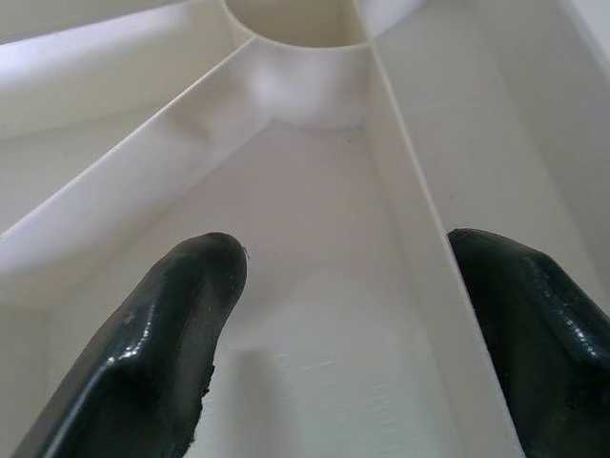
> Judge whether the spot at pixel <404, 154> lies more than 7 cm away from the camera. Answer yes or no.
Yes
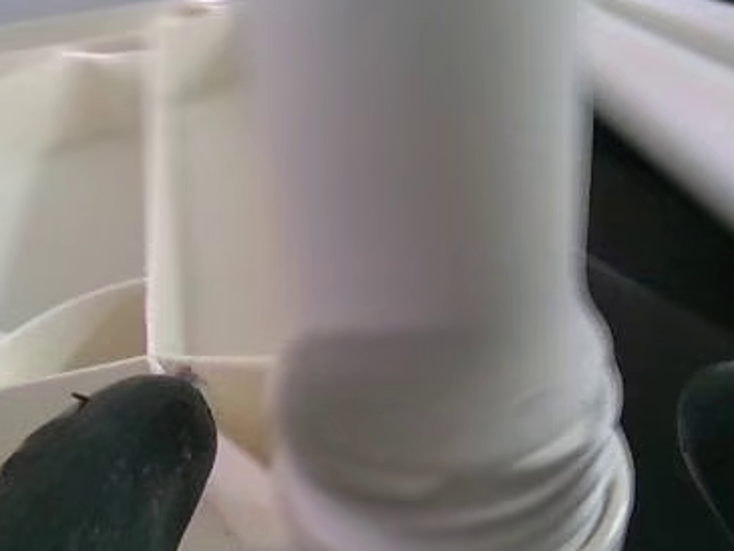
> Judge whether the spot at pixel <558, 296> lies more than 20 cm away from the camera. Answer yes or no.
No
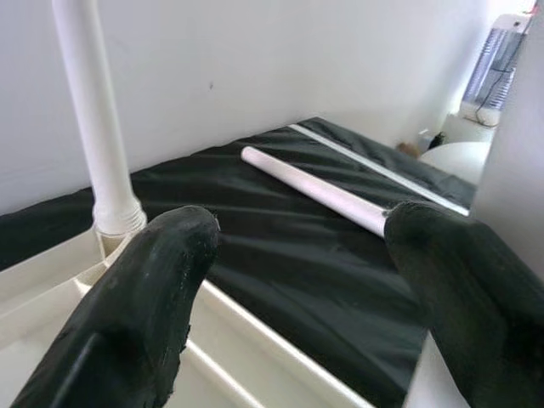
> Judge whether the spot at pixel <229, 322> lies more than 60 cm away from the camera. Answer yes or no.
No
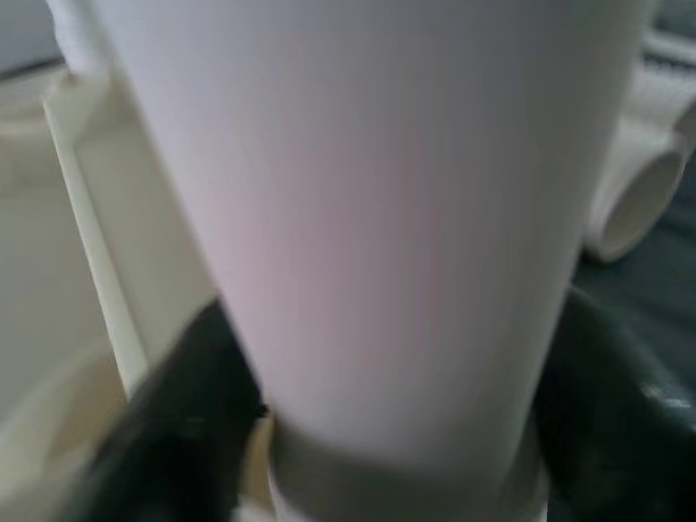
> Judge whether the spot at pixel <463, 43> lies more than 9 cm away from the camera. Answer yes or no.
No
